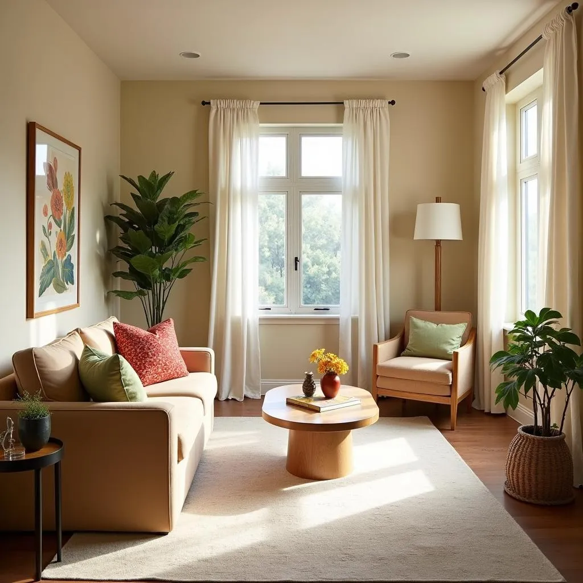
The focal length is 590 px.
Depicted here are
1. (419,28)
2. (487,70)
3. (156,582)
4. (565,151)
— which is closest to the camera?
(156,582)

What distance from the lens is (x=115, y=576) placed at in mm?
2363

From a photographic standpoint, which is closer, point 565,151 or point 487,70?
point 565,151

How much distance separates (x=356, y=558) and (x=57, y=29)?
3731 mm

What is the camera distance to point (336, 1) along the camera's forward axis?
3.80 meters

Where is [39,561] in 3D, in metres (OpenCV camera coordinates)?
(-1.00, 1.07, 2.34)

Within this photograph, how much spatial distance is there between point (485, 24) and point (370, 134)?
4.74 ft

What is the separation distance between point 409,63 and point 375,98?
1.72 ft

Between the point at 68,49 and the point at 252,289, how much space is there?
244 cm

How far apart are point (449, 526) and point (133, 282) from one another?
363cm

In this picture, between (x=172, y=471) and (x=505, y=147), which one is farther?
(x=505, y=147)

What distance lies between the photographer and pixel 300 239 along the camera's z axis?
5.66 metres

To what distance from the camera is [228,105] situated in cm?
539

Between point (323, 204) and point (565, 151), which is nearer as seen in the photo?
point (565, 151)

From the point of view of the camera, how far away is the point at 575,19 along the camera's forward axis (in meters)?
3.54

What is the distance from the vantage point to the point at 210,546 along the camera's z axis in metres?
2.61

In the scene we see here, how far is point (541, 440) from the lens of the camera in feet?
10.2

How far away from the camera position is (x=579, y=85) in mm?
3453

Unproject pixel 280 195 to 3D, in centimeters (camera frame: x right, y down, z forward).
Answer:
(-10, -93, 567)

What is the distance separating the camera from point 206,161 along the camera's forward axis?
18.1 feet

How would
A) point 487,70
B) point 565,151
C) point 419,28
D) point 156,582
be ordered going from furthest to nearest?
point 487,70
point 419,28
point 565,151
point 156,582

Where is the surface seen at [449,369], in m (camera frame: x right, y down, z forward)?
(1.20, 0.60, 4.48)

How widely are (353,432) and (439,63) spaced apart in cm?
317
